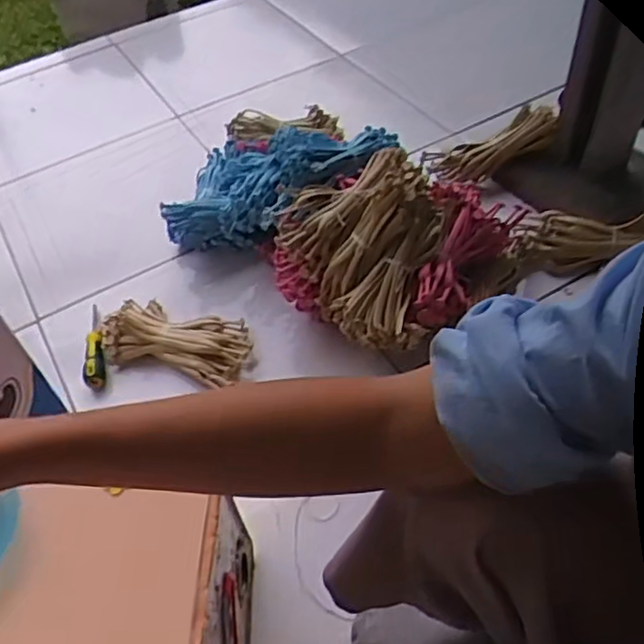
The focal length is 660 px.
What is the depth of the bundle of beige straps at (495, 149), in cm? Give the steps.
Edge pixels: (428, 172), (559, 112)
Physical size parallel to the image plane: about 23.3 cm
Apparent size = sqrt((559 - 428)^2 + (172 - 112)^2) = 144 px
Distance = focal length * physical size / apparent size = 660 * 23.3 / 144 = 106.8 cm
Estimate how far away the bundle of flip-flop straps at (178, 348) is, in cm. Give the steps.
Edge pixels: (100, 326), (253, 360)
Physical size parallel to the image plane: about 22.0 cm
Apparent size = sqrt((253 - 100)^2 + (360 - 326)^2) = 157 px
Distance = focal length * physical size / apparent size = 660 * 22.0 / 157 = 92.5 cm
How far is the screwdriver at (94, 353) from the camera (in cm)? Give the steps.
Edge pixels: (94, 304), (94, 391)
Physical size parallel to the image plane: about 12.6 cm
Apparent size = 391 - 304 = 87 px
Distance = focal length * physical size / apparent size = 660 * 12.6 / 87 = 95.6 cm
